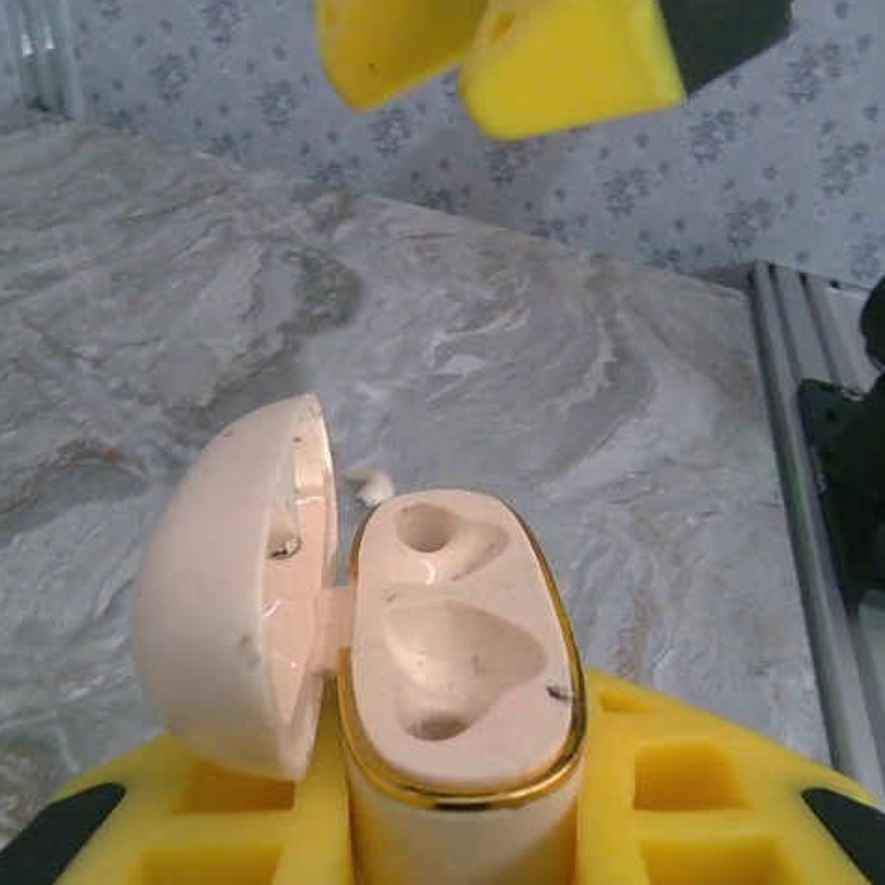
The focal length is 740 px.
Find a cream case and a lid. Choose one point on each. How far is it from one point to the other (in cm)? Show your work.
Cream case: pixel (443, 637), depth ≈ 7.4 cm
Lid: pixel (226, 618), depth ≈ 5.6 cm
Difference in the image plane ≈ 1.8 cm
Depth difference = 7.4 - 5.6 = 1.8 cm
Total distance = √(difference in the image plane² + depth difference²) = √(1.8² + 1.8²) = 2.5 cm
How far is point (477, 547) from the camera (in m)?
0.09
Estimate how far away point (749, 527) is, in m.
0.40
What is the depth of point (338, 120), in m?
0.71
